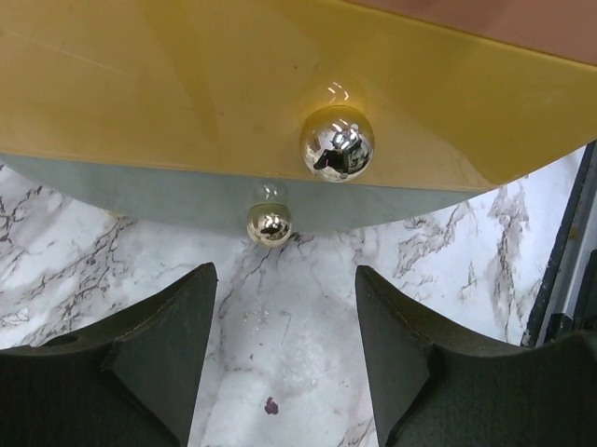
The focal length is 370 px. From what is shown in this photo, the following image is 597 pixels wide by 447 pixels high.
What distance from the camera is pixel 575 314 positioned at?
30.9 cm

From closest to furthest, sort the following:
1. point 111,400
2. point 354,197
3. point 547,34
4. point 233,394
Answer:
point 111,400, point 547,34, point 354,197, point 233,394

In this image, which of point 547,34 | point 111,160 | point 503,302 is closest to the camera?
point 547,34

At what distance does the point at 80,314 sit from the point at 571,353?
21.6 cm

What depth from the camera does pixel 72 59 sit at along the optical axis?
0.273ft

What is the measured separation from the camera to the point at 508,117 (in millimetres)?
122

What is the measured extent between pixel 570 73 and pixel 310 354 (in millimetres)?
187

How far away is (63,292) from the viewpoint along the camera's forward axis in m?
0.19

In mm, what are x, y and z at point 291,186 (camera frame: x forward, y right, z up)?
(157, -4, 18)

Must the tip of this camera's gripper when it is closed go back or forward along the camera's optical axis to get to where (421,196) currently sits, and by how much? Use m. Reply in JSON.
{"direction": "forward", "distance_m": 0.031}

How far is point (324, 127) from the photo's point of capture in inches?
4.06

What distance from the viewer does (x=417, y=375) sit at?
0.231 ft

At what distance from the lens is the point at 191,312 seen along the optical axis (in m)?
0.12

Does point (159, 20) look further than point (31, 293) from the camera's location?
No

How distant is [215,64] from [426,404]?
87 mm

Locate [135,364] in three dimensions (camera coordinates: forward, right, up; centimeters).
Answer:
(7.8, -3.6, -2.9)

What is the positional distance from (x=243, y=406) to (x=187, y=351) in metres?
0.11

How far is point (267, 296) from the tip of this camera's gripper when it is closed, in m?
0.08

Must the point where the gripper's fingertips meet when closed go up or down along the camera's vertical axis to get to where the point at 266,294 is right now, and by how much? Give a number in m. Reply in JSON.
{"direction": "down", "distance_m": 0.023}

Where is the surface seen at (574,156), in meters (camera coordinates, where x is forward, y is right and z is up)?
(0.385, 0.290, 0.076)

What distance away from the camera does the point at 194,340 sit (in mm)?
119

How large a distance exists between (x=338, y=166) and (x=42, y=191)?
187 mm

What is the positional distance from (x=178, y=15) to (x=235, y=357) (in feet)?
0.59

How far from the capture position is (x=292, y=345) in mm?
224

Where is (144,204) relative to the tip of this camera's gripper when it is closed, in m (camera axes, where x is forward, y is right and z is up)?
(0.007, -0.061, 0.029)

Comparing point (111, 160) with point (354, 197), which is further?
point (354, 197)

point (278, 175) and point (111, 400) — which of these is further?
point (278, 175)
